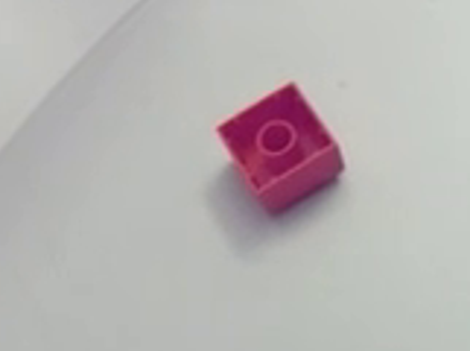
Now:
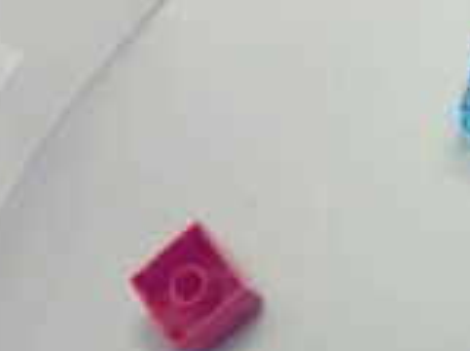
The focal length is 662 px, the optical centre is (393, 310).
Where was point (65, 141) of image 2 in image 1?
[153, 13]
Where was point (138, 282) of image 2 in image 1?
[224, 131]
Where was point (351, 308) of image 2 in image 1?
[430, 188]
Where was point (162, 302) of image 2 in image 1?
[246, 152]
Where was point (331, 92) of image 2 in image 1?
out of view
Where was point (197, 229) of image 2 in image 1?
[291, 89]
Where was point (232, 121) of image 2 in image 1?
[327, 12]
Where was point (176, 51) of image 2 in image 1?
out of view
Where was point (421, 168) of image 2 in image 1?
out of view
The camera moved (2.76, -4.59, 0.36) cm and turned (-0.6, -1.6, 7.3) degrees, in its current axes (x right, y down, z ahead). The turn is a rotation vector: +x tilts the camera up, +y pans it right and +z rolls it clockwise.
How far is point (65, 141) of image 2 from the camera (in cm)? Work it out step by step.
Match in image 1: (153, 13)
Lens distortion: too large to triangulate
Depth ≈ 25.5 cm
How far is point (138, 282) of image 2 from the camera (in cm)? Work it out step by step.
Match in image 1: (224, 131)
Lens distortion: too large to triangulate
Depth ≈ 21.3 cm
